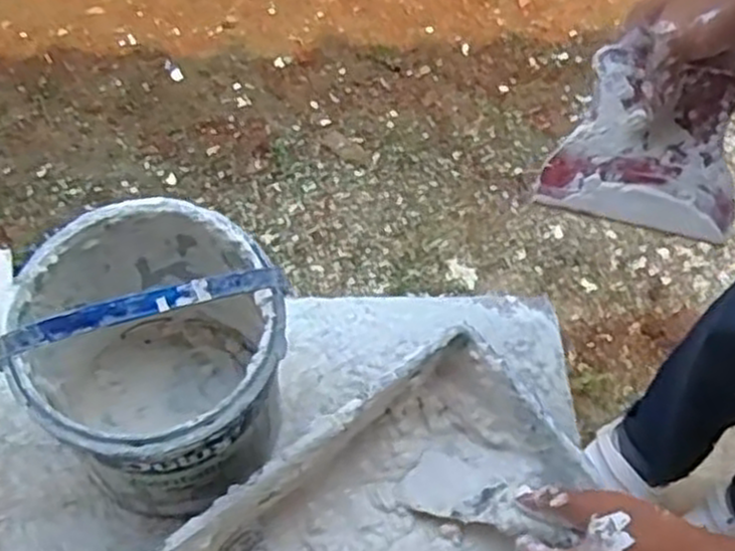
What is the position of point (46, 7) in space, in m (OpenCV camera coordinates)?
(-0.656, -0.548, 1.609)

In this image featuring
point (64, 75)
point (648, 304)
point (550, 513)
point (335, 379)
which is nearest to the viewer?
point (550, 513)

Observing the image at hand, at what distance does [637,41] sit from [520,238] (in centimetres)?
93.4

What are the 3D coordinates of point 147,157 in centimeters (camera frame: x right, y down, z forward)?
(-40.6, -21.8, 145.5)

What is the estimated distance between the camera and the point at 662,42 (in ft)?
1.469

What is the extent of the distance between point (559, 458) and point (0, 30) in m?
1.492

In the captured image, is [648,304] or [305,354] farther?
[648,304]

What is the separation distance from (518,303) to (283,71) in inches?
40.27

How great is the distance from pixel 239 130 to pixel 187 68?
0.190 m

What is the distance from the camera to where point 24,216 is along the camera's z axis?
4.570 feet

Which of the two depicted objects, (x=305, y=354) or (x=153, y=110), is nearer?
(x=305, y=354)

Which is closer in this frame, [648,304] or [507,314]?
[507,314]

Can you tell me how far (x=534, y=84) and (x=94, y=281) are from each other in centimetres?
121.9

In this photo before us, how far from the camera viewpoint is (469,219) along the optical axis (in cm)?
142.0

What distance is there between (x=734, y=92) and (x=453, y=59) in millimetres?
1134

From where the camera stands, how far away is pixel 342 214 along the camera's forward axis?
141.9cm

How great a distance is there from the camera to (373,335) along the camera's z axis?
63.7 centimetres

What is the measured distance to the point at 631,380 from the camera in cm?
131.2

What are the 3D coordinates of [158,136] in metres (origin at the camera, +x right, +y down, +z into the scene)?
(-0.390, -0.260, 1.473)

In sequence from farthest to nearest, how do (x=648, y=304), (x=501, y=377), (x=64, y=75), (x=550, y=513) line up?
1. (x=64, y=75)
2. (x=648, y=304)
3. (x=501, y=377)
4. (x=550, y=513)

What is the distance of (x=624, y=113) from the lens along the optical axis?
19.59 inches

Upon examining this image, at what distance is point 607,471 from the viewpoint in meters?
1.029

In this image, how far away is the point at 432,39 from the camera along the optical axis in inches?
63.03
